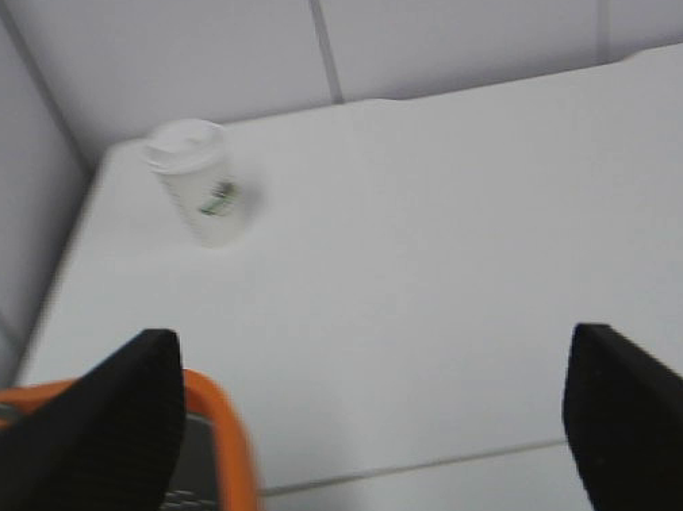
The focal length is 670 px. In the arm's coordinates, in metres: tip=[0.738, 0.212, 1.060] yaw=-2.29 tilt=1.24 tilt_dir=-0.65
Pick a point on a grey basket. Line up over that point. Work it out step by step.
Grey basket: pixel (219, 446)
Going straight down, the gripper lands: below the picture
Error right in the picture: about -0.096 m
Error up in the picture: about 0.085 m
Picture right, in the arm's axes = (cos(yaw), sin(yaw)) = (cos(-2.29), sin(-2.29)) = (-0.659, -0.752)
Picture up, in the arm's axes = (-sin(yaw), cos(yaw)) = (0.752, -0.659)
Move = error right * picture right + error up * picture up = -0.096 * (-0.659, -0.752) + 0.085 * (0.752, -0.659) = (0.127, 0.016) m
Goal = tip + move = (0.738, 0.212) + (0.127, 0.016) = (0.865, 0.228) m
Distance to move = sqrt(0.127^2 + 0.016^2) = 0.128 m
Lined up before moving (within 0.02 m)? 0.128 >= 0.02, so no
